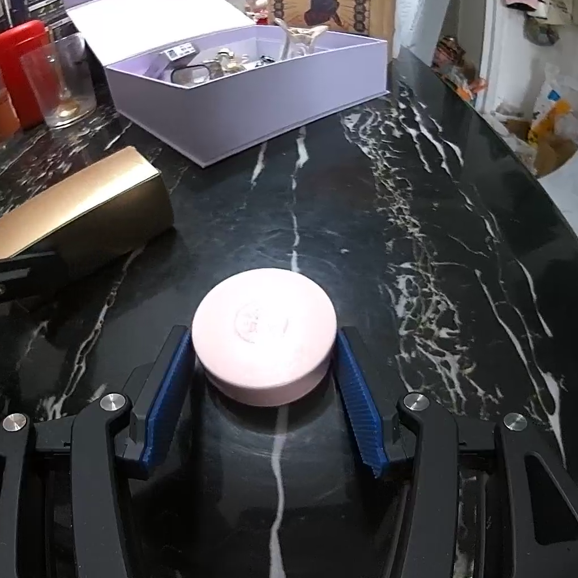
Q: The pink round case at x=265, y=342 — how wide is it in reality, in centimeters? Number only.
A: 4.7
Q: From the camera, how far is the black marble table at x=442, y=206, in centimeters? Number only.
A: 18.4
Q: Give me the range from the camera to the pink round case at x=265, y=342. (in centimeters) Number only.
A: 10.7
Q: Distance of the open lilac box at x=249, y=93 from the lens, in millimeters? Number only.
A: 230
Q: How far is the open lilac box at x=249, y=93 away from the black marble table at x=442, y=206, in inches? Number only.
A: 5.9
